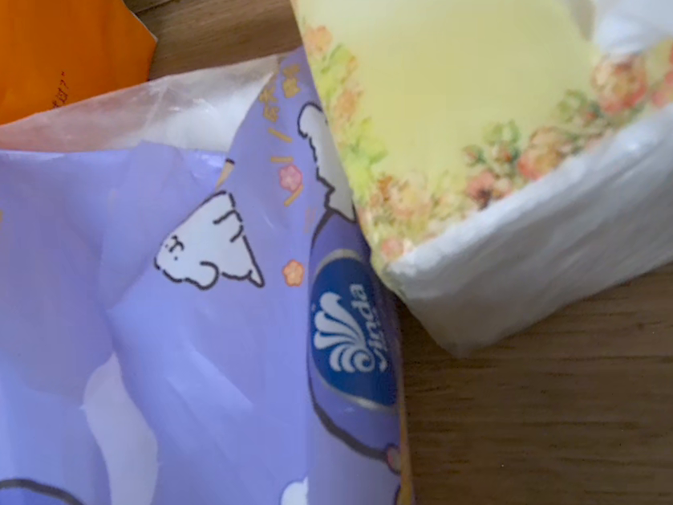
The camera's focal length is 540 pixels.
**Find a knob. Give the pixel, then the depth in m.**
There isn't a knob in this view.

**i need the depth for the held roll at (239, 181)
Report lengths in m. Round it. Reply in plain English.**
I can't see the held roll here.

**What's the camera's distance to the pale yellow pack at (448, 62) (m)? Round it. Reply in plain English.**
Maybe 0.09 meters.

